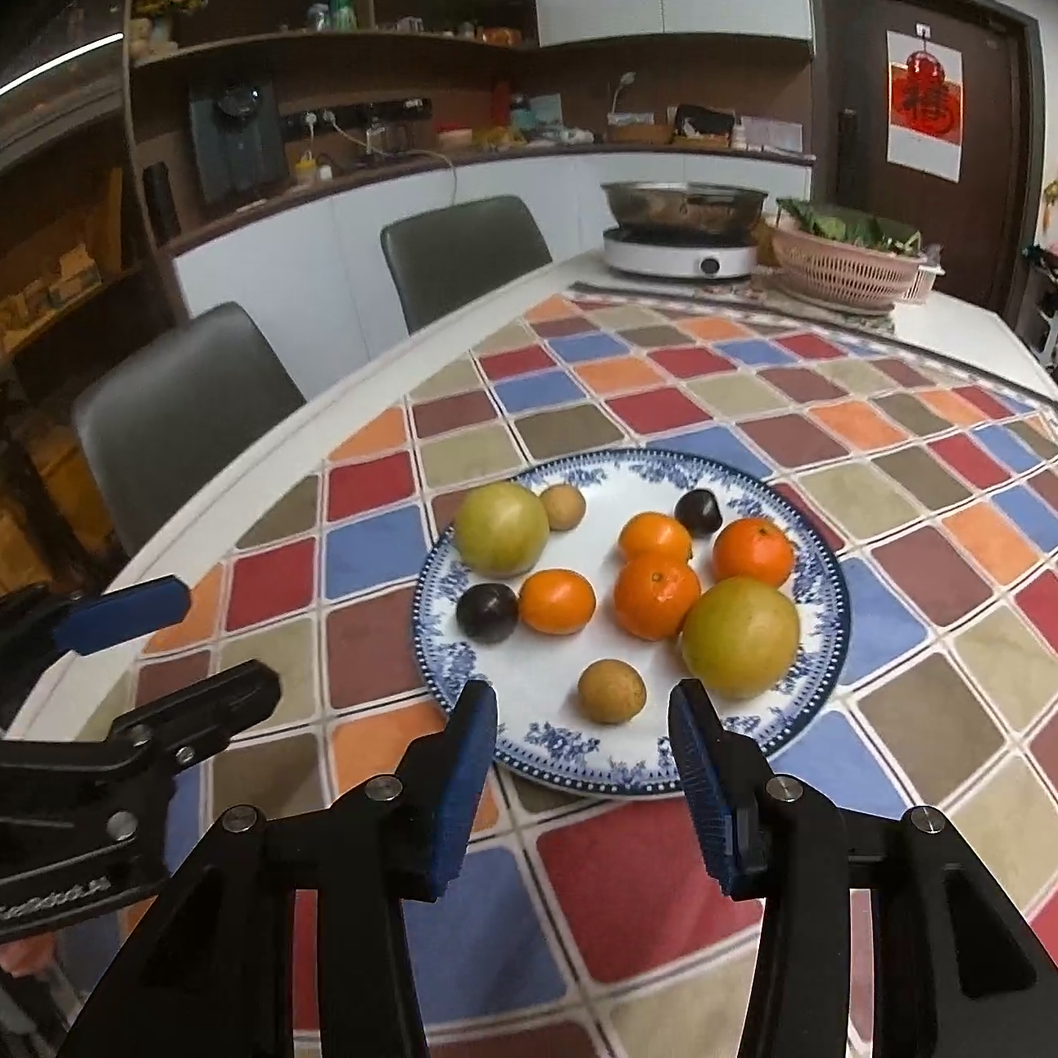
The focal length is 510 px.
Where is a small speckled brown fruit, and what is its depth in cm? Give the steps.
Pixel: (613, 694)
Edges: (578, 691), (646, 691)
Apparent span = 646 - 578 = 68 px
True span ~ 2.7 cm
Depth = focal length * true span / apparent span = 510 * 2.7 / 68 = 20.2 cm
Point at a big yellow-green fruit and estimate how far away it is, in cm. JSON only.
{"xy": [740, 635], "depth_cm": 18.5}
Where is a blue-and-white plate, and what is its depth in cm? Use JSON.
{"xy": [549, 742], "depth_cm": 19.2}
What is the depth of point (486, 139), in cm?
140.3
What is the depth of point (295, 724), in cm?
21.0
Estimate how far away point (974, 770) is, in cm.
16.6
